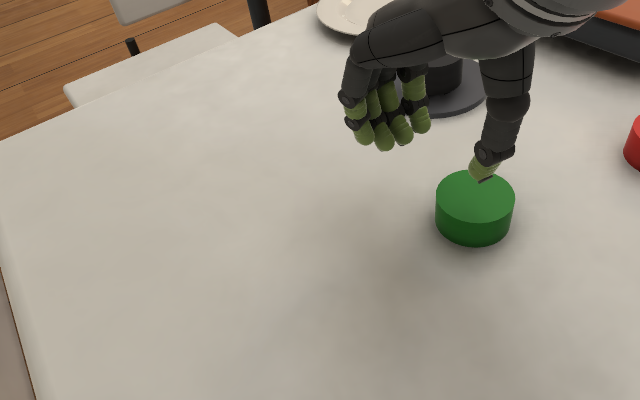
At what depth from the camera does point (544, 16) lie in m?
0.18

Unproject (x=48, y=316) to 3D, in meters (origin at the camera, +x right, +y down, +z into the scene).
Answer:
(-0.196, 0.084, 0.358)

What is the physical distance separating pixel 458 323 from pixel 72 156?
1.313 ft

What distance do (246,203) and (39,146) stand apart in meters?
0.26

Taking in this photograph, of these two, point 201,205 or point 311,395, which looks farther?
point 201,205

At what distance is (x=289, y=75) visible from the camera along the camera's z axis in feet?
1.80

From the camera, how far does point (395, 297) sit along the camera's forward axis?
0.33 m

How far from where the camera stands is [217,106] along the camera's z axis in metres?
0.52

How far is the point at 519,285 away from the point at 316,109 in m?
0.26

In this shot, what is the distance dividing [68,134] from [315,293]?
347mm

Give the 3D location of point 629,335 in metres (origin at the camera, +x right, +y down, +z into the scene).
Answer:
(0.182, 0.080, 0.291)

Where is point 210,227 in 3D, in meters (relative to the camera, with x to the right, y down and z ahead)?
(-0.088, 0.022, 0.399)

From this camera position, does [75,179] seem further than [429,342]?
Yes

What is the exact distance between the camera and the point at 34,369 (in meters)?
0.33

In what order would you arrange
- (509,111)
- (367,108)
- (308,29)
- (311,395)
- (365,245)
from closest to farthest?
(509,111)
(311,395)
(367,108)
(365,245)
(308,29)

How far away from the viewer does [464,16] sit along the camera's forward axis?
20.1cm

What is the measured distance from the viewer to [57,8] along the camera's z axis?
287.1cm

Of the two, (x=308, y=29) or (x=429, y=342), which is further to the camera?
(x=308, y=29)

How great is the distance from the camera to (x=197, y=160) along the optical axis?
463 millimetres

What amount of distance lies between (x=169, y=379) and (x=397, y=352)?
143 millimetres

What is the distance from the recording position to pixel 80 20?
269.9 centimetres

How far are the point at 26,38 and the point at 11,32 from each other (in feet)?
0.55

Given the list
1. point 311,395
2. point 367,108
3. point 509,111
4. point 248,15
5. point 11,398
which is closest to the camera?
point 509,111
